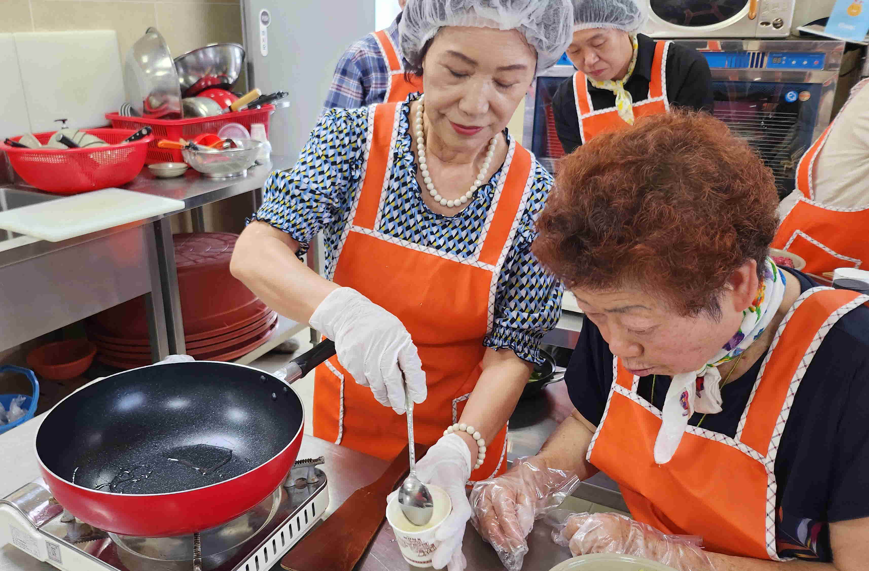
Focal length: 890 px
The true width of the pearl necklace is 13 cm.
The true width of the white plastic glove near (372, 347) is 8 cm.
Physically, the red plastic basket near (186, 129) is about 38 cm in length.
